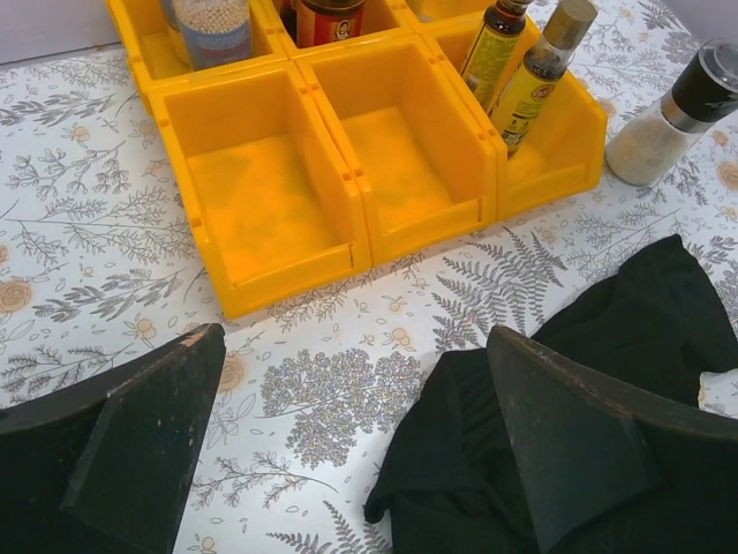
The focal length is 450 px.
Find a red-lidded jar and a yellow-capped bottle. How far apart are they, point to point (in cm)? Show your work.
Red-lidded jar: at (326, 22), depth: about 37.9 cm
Yellow-capped bottle: at (526, 95), depth: about 38.3 cm
Difference in the image plane: about 18.0 cm
Depth difference = 38.3 - 37.9 = 0.4 cm
Straight-line distance = sqrt(difference in the image plane^2 + depth difference^2) = sqrt(18.0^2 + 0.4^2) = 18.0 cm
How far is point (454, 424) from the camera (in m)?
0.312
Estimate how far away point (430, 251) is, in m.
0.411
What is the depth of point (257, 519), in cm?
31.0
